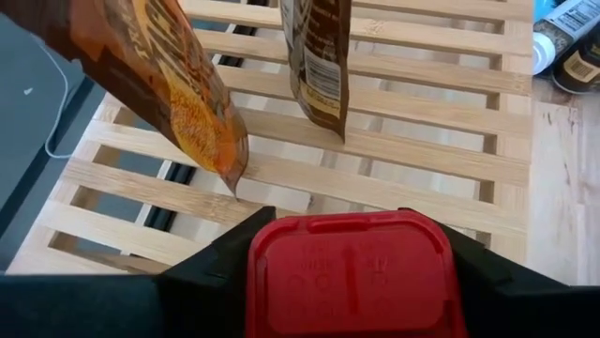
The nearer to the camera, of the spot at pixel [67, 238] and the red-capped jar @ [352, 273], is the red-capped jar @ [352, 273].
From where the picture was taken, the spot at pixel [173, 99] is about 93 mm away.
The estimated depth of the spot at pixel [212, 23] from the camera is 216 mm.
